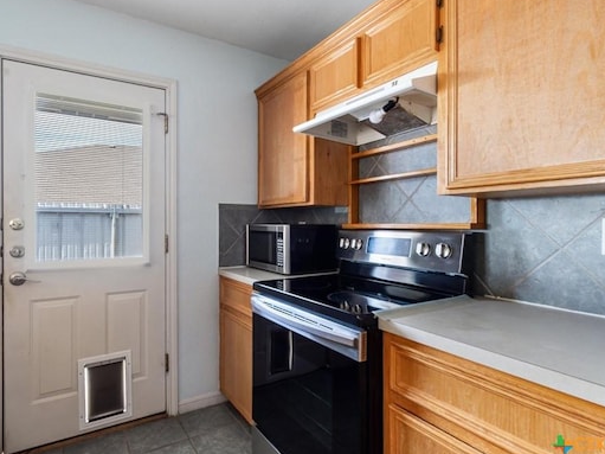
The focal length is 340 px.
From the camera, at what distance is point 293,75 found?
78.0 inches

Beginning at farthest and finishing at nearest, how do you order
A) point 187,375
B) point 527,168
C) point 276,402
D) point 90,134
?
point 187,375 > point 90,134 > point 276,402 > point 527,168

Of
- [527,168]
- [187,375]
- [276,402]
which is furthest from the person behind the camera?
[187,375]

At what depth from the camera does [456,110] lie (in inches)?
48.8

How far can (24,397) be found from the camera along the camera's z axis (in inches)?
64.6

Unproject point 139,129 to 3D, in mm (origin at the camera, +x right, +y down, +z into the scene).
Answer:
(-976, -579, 1932)

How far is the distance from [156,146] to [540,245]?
77.1 inches

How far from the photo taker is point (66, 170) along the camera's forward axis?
5.66 ft

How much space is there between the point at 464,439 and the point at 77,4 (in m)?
2.56

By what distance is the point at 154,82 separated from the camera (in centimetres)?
197

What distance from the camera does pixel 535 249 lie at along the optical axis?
134 centimetres

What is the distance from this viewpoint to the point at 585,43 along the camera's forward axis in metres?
0.95

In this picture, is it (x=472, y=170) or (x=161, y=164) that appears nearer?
(x=472, y=170)

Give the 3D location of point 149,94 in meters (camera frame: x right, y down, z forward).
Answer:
(-0.93, -0.80, 1.96)

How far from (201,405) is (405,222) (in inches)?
66.5

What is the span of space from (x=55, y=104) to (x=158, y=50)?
0.68 metres

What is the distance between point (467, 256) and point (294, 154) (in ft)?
3.48

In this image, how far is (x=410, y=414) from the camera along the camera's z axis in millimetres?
1073

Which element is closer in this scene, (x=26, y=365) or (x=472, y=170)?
(x=472, y=170)

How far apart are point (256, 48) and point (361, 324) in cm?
204

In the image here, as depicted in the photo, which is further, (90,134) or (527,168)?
(90,134)

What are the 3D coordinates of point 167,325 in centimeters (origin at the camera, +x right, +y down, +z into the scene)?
(-83, 60, 204)

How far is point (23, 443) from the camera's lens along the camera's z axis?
164 centimetres
